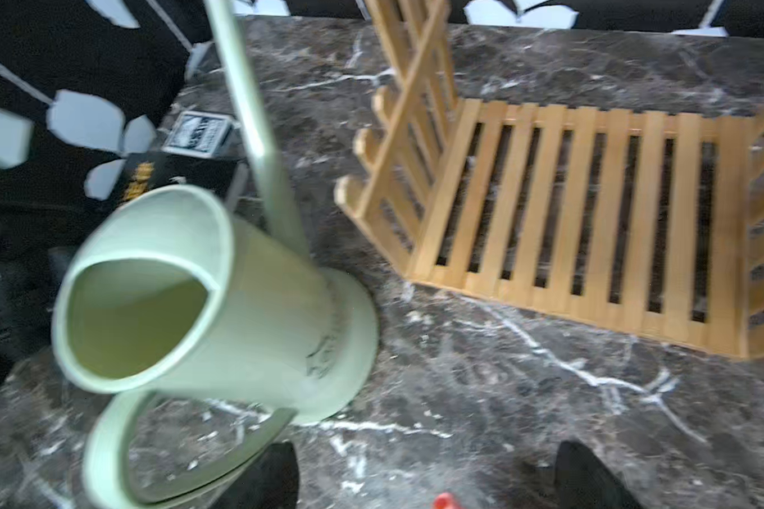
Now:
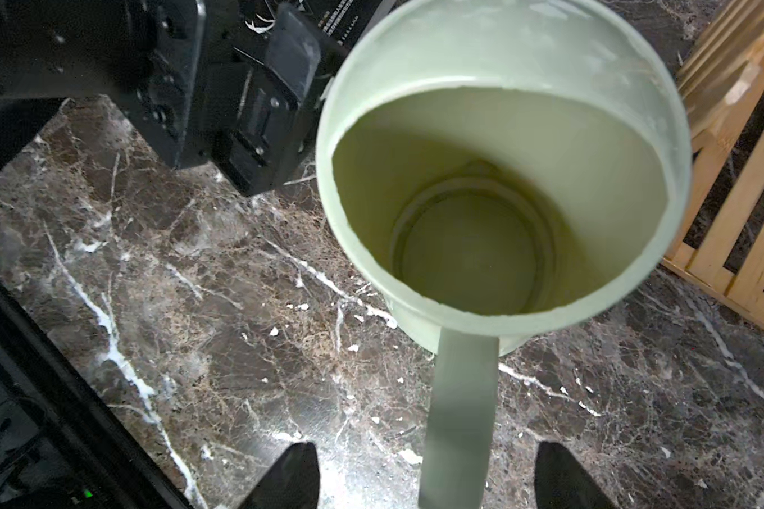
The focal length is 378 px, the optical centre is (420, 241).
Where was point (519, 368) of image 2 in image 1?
[381, 420]
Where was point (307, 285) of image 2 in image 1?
[213, 416]
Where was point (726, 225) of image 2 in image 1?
[494, 247]
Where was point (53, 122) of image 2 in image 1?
[20, 360]
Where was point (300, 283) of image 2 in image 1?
[207, 416]
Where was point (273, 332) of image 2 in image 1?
[192, 465]
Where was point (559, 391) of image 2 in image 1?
[415, 427]
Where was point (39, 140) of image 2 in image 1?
[11, 378]
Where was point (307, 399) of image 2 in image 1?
out of view
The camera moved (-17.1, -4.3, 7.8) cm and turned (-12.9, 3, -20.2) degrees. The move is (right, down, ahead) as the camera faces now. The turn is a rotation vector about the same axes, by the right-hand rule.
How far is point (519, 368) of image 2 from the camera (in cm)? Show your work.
In image 1: (381, 420)
Lens distortion: small, but non-square pixels can throw off triangulation
Estimated depth ≈ 29.6 cm
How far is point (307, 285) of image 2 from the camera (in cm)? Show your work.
In image 1: (213, 416)
Lens distortion: small, but non-square pixels can throw off triangulation
Estimated depth ≈ 32.4 cm
